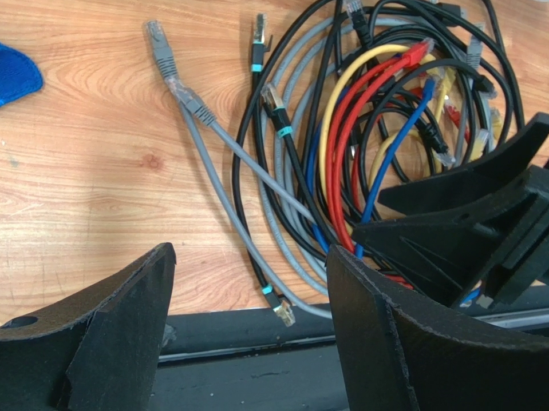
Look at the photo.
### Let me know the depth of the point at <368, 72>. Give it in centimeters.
30.9

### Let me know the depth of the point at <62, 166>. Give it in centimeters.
24.3

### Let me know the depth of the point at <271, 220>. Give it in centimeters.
31.0

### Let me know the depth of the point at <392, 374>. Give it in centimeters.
8.0

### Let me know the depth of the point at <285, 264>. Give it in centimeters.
32.4

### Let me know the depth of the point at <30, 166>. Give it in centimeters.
23.4

